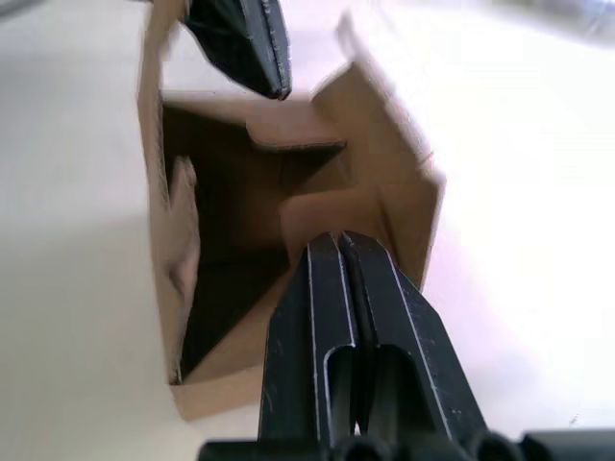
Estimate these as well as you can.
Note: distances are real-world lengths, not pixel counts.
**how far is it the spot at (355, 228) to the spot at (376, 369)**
5.1 cm.

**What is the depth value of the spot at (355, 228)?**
10.6 cm.

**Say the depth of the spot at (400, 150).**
10.4 cm.

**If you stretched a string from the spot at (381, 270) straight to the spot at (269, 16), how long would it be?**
9.3 cm.

